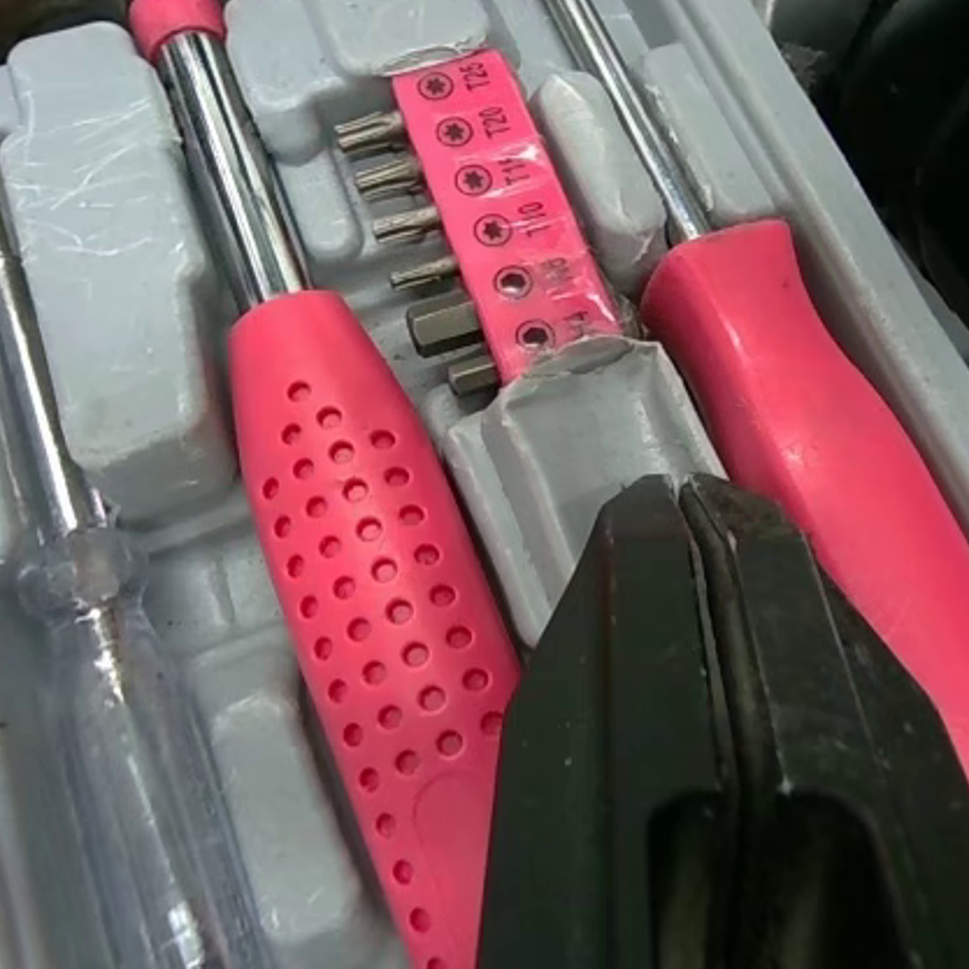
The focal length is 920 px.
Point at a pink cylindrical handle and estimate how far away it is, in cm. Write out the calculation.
Location: (405, 656)
Opposite edges: (298, 661), (488, 591)
Apparent size = √((488 − 298)² + (661 − 591)²) = 202 px
True size ≈ 2.3 cm
Distance from the camera = focal length × true size / apparent size = 920 × 2.3 / 202 = 10.5 cm
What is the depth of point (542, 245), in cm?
11.5
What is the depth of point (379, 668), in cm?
9.8
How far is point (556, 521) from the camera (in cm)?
9.6
